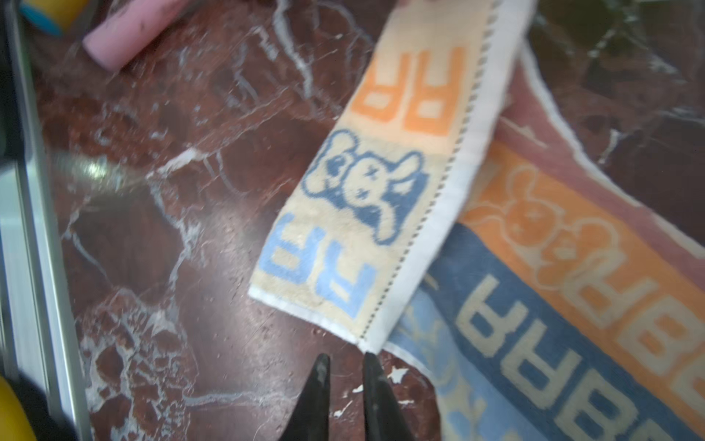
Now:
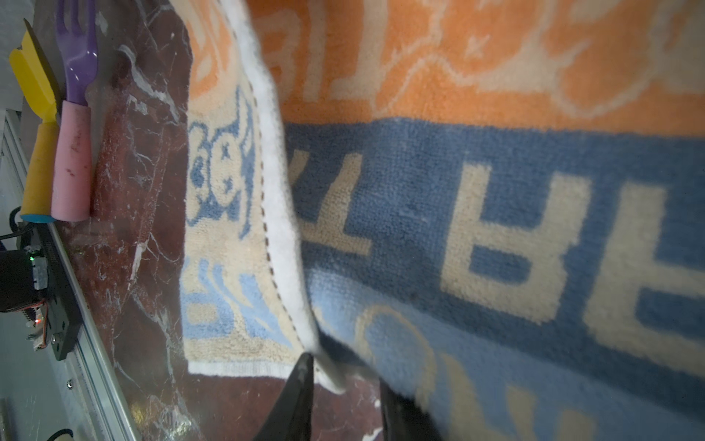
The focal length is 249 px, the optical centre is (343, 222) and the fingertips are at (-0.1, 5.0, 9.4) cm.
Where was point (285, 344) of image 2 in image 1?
[348, 312]
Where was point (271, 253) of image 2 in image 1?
[402, 267]
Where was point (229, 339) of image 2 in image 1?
[299, 288]
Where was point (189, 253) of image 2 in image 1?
[295, 212]
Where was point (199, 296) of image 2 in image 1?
[291, 247]
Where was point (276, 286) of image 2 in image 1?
[390, 284]
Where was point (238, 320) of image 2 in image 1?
[312, 278]
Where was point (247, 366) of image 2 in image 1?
[304, 312]
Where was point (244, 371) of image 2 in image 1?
[301, 314]
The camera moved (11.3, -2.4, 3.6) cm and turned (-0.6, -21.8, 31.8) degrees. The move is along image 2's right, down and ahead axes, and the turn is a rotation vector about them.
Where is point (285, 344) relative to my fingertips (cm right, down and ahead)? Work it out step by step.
In image 1: (348, 312)
Lens distortion: small
With the camera's turn undone = (348, 312) rotated by (0.6, 21.8, -31.8) degrees = (497, 274)
Disparity in x = 497 − 285 = 212 px
Pixels from centre = 497 − 343 = 154 px
Depth = (focal length × move right − pixels from centre × move ahead) / disparity = (249 × 11.3 − 154 × 3.6) / 212 = (2813.7 − 554.4) / 212 = 2259.3 / 212 = 10.7 cm
Right of the camera ≈ -2.5 cm
Down from the camera ≈ 4.9 cm
From the fingertips = (right, down, depth) − fingertips = (-2.5, 4.9, 10.7) − (-0.1, 5.0, 9.4) = (-2.4, -0.1, 1.3) cm
Between the fingers? maybe
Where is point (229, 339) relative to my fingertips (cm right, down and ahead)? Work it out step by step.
In image 1: (299, 288)
Lens distortion: small
With the camera's turn undone = (299, 288) rotated by (0.6, 21.8, -31.8) degrees = (433, 275)
Disparity in x = 433 − 229 = 204 px
Pixels from centre = 433 − 343 = 90 px
Depth = (focal length × move right − pixels from centre × move ahead) / disparity = (249 × 11.3 − 90 × 3.6) / 204 = (2813.7 − 324) / 204 = 2489.7 / 204 = 12.2 cm
Right of the camera ≈ -5.6 cm
Down from the camera ≈ 5.4 cm
From the fingertips = (right, down, depth) − fingertips = (-5.6, 5.4, 12.2) − (-0.1, 5.0, 9.4) = (-5.5, 0.4, 2.8) cm
Between the fingers? no
